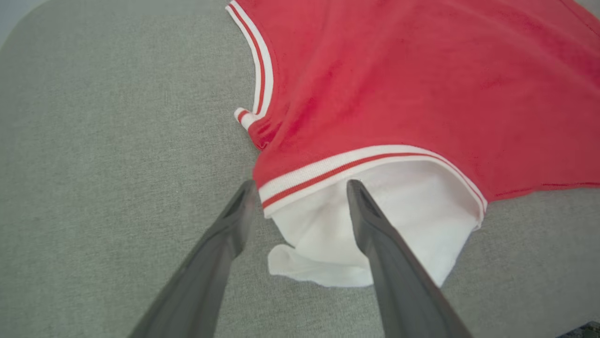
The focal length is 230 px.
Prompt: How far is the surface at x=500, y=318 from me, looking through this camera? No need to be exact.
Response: 0.15 m

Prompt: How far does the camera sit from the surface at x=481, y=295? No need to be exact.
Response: 0.15 m

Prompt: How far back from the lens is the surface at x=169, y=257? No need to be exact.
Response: 0.15 m

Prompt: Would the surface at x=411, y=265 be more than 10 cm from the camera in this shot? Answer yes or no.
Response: no

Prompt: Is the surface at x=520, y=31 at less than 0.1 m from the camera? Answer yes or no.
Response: no

